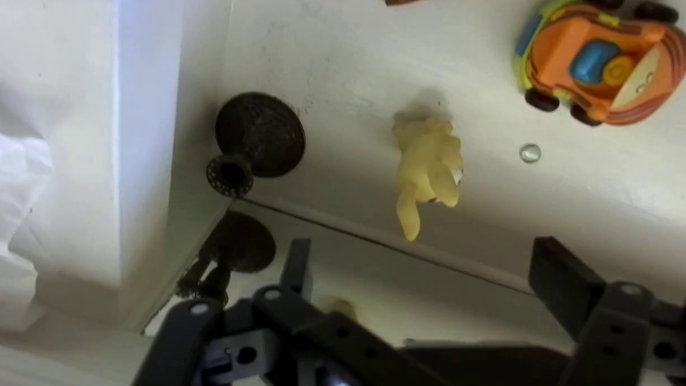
Measured from the camera, the point at (x=428, y=30) is 36 centimetres away.
The camera sees the point at (x=226, y=219) at a depth of 48 centimetres.
From the lens, the point at (x=259, y=344) is about 11 centimetres away.
Relative to the camera, the point at (x=428, y=290) is deeper than the point at (x=99, y=86) by 32 centimetres.
